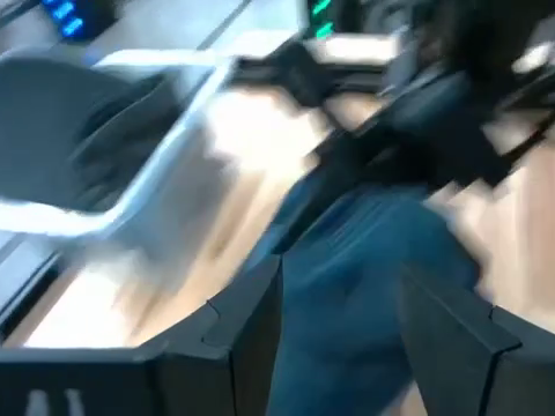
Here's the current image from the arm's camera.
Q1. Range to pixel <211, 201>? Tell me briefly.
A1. Close to 46.3 centimeters.

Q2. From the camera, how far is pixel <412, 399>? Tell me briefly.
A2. Around 30.4 centimeters.

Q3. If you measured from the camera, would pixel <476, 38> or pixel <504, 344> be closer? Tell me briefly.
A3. Pixel <504, 344>, I think.

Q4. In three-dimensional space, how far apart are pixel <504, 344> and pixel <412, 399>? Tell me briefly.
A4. ~29.4 centimeters

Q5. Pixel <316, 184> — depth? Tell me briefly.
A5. About 23.1 centimeters from the camera.

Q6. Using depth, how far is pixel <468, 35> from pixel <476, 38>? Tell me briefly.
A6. The distance is about 0.5 centimeters.

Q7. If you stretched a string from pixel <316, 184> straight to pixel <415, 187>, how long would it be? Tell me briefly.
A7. My estimate is 6.1 centimeters.

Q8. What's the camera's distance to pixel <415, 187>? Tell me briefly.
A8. It's about 22.3 centimeters away.

